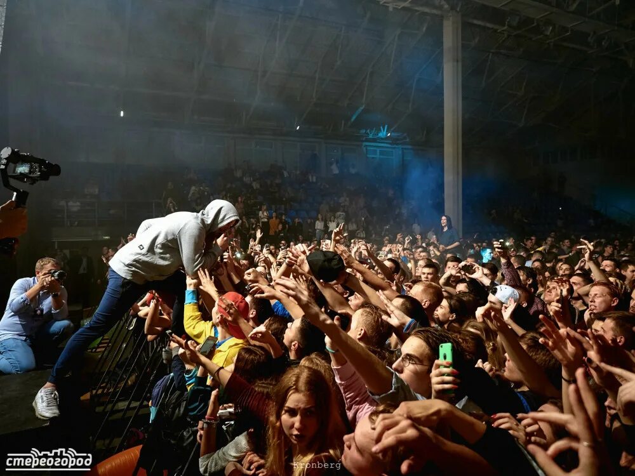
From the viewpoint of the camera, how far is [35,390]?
117 inches

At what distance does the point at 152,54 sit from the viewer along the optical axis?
1305 cm

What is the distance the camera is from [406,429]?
3.72 feet

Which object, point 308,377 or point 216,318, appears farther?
point 216,318

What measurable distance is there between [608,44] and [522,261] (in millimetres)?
14644

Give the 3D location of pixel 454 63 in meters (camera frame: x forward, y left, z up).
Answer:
(12.09, -4.05, 5.16)

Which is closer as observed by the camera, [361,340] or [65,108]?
[361,340]

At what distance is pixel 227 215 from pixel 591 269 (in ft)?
13.9

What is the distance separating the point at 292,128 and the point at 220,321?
16524mm

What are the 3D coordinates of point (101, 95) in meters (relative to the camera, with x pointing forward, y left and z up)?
(13.91, 7.31, 4.83)

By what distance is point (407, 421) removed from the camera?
1147 mm

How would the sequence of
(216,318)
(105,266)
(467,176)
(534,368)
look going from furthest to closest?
(467,176) > (105,266) > (216,318) > (534,368)

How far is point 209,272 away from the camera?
3074 millimetres

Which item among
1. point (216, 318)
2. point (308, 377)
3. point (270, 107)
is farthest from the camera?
point (270, 107)

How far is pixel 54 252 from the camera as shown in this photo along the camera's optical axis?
10445 mm

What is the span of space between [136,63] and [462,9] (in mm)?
10254

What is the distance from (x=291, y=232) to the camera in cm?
1385

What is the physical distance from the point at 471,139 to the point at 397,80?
21.4ft

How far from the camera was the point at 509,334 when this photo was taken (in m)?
2.04

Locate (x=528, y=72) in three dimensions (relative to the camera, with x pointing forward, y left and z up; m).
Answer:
(17.48, -9.00, 7.08)

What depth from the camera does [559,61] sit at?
55.5 ft

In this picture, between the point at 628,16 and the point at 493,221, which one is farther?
the point at 493,221

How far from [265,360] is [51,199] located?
12.3 meters
